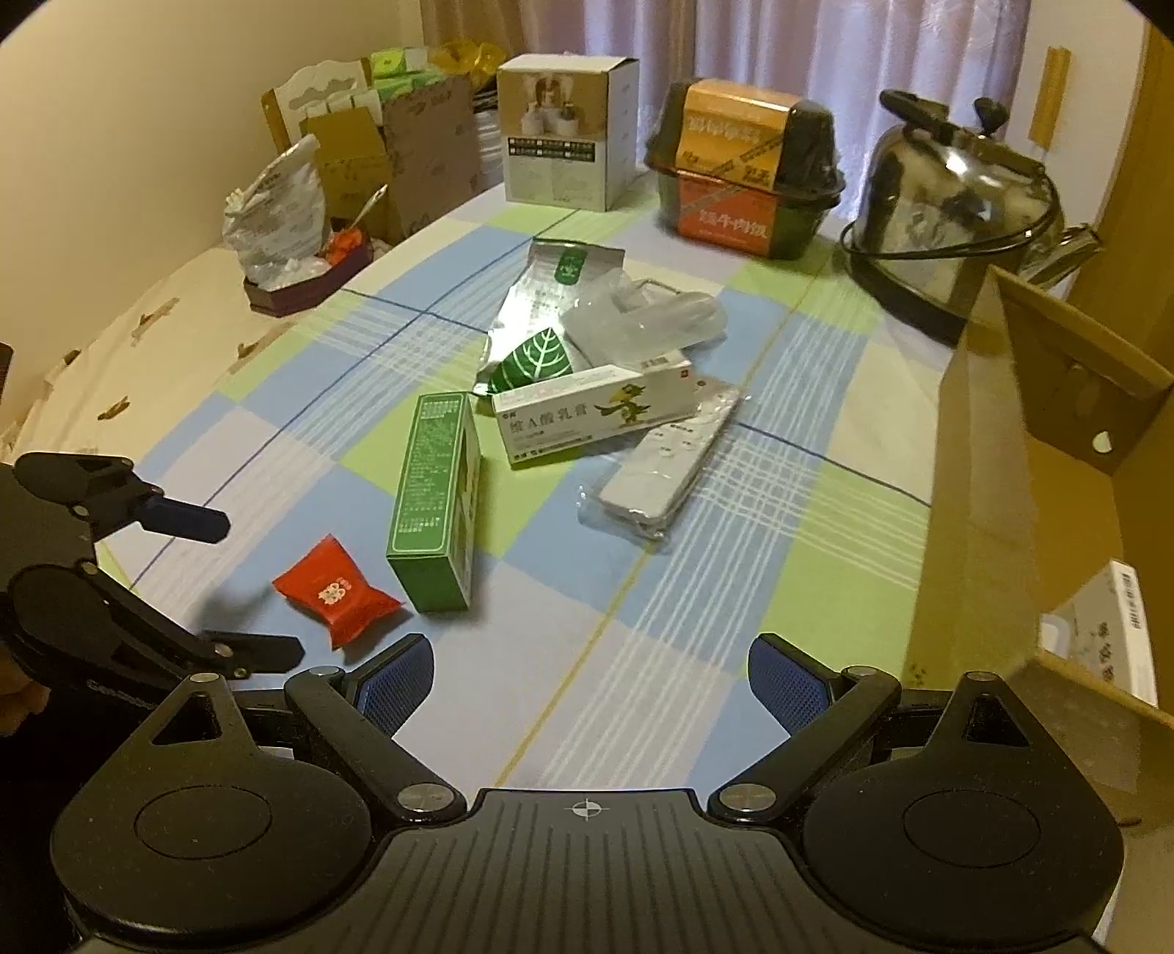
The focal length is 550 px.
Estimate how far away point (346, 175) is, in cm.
101.8
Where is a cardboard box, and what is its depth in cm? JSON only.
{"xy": [569, 111], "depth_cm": 48.6}
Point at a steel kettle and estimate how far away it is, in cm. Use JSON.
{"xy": [955, 203], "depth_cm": 35.4}
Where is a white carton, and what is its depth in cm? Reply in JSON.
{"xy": [588, 405], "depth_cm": 33.3}
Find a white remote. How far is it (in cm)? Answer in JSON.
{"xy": [662, 465], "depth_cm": 32.6}
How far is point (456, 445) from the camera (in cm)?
28.9
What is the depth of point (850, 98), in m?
1.012
